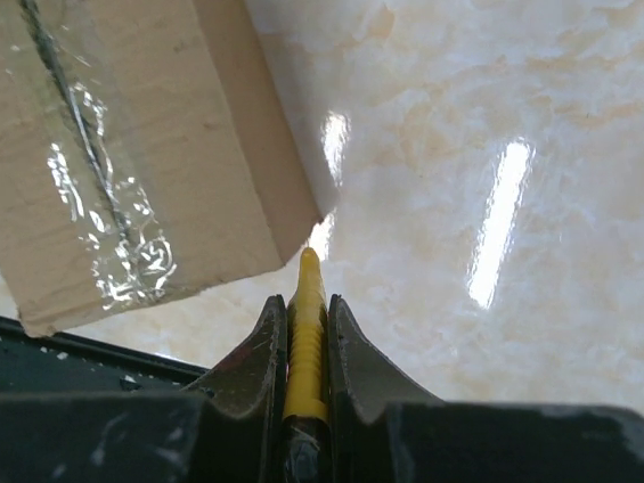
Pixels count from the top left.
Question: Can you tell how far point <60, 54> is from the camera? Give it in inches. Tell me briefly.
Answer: Point <60, 54> lies at roughly 8.7 inches from the camera.

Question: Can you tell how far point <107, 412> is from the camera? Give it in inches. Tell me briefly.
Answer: Point <107, 412> lies at roughly 1.3 inches from the camera.

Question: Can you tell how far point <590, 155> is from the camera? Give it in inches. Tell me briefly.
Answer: Point <590, 155> lies at roughly 11.1 inches from the camera.

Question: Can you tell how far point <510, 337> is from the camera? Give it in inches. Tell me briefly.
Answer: Point <510, 337> lies at roughly 12.6 inches from the camera.

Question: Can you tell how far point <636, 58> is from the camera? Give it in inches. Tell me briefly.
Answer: Point <636, 58> lies at roughly 10.4 inches from the camera.

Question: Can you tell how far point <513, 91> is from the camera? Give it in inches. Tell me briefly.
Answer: Point <513, 91> lies at roughly 11.1 inches from the camera.

